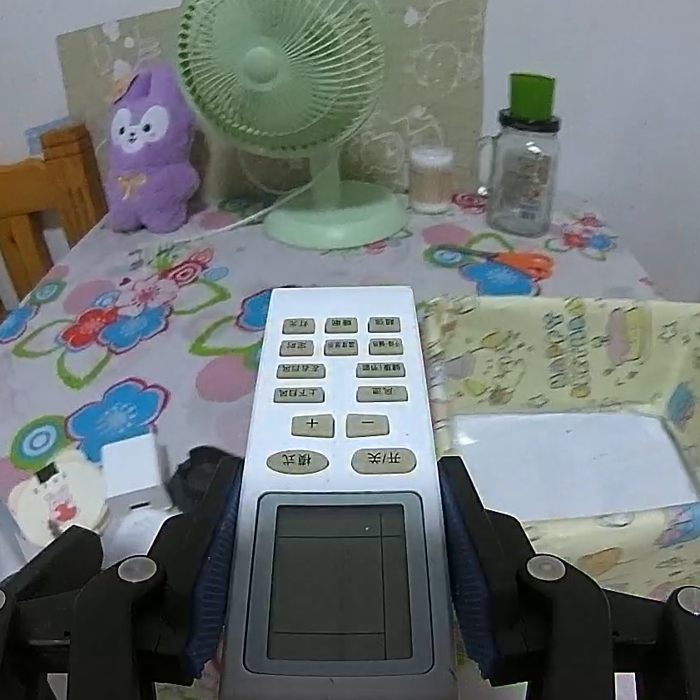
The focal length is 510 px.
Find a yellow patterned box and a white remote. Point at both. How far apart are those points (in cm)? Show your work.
Yellow patterned box: at (670, 362), depth: about 29.0 cm
White remote: at (337, 588), depth: about 8.9 cm
Gap across the image: about 22.2 cm
Depth gap = 29.0 - 8.9 = 20.1 cm
Straight-line distance = sqrt(gap across the image^2 + depth gap^2) = sqrt(22.2^2 + 20.1^2) = 29.9 cm
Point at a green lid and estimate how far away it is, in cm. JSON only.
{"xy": [532, 91], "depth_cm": 47.1}
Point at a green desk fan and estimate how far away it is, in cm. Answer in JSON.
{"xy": [282, 54], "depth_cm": 39.5}
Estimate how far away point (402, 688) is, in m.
0.075
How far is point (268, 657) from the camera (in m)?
0.079
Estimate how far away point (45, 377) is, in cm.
40.0
